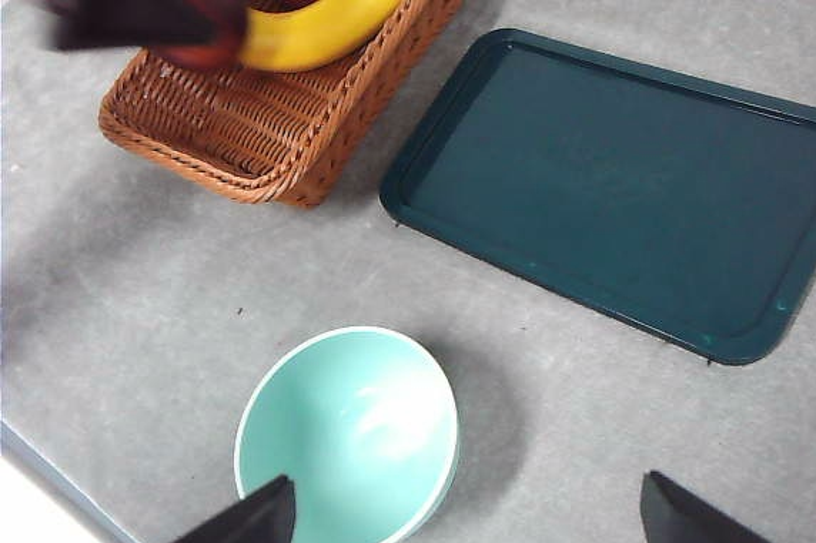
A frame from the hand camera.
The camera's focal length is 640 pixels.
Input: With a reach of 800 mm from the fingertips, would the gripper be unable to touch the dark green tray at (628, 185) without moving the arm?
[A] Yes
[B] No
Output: [B]
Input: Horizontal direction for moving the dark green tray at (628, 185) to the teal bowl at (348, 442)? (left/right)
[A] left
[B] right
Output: [A]
